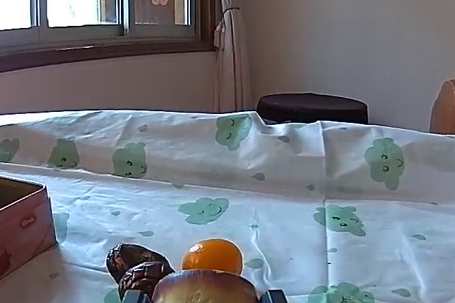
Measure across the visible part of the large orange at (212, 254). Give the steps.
Actual size ≈ 3.5 cm
Opposite edges: (187, 252), (242, 257)
Size in the image = sqrt((242 - 187)^2 + (257 - 252)^2) = 55 px
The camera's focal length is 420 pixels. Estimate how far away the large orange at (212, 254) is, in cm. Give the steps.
Depth = focal length * actual size / size in the image = 420 * 3.5 / 55 = 26.7 cm
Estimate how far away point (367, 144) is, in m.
0.439
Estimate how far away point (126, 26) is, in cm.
191.1
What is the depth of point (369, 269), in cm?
28.1
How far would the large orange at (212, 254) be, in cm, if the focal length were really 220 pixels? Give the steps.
Depth = focal length * actual size / size in the image = 220 * 3.5 / 55 = 14.0 cm
